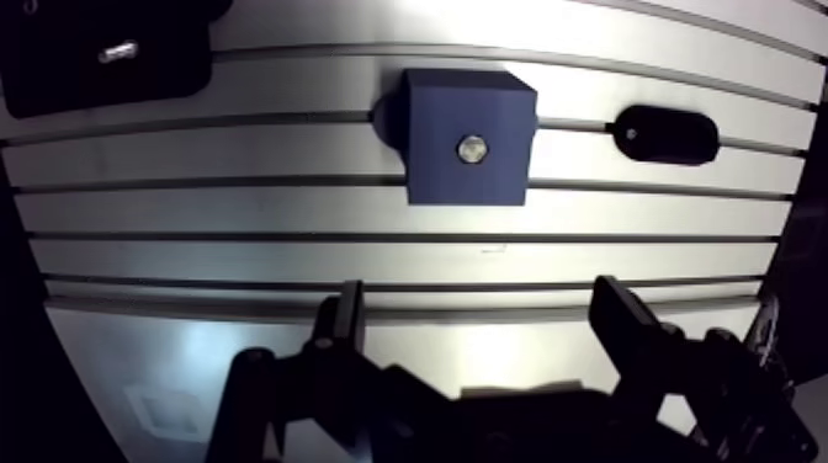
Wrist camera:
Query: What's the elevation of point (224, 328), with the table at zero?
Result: 1.5 cm.
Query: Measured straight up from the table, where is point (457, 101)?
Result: 6.9 cm.
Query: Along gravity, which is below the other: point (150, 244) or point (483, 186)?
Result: Point (150, 244).
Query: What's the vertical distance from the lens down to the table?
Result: 33.3 cm.
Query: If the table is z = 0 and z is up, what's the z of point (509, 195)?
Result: 7.0 cm.
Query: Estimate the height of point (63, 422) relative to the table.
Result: 5.1 cm.
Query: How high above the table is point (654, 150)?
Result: 1.8 cm.
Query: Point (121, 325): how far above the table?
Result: 1.5 cm.
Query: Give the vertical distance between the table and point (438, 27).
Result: 0.0 cm.
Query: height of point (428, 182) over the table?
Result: 7.0 cm.
